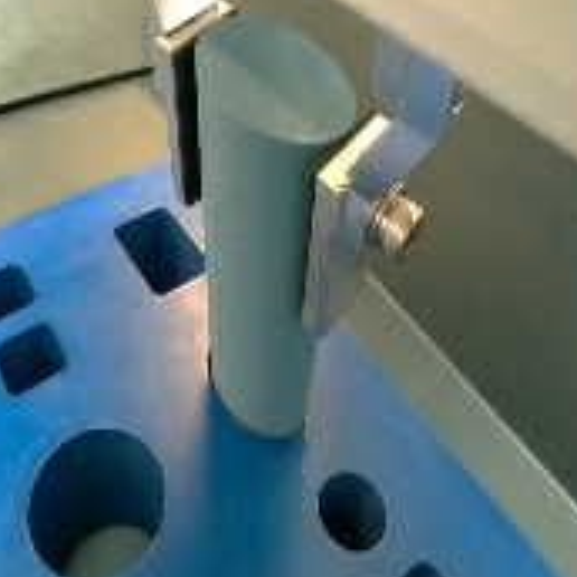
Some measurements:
Which one is more distant from the lens: the spot at pixel [5, 290] or the spot at pixel [511, 414]? spot at pixel [511, 414]
What depth would a depth sensor at the camera report for the spot at pixel [575, 296]? I need it in cm. Leave out the unit. 24
Tell me the distance between the spot at pixel [575, 296] and the spot at pixel [48, 498]. I need it in cm. Leave out the unit. 23
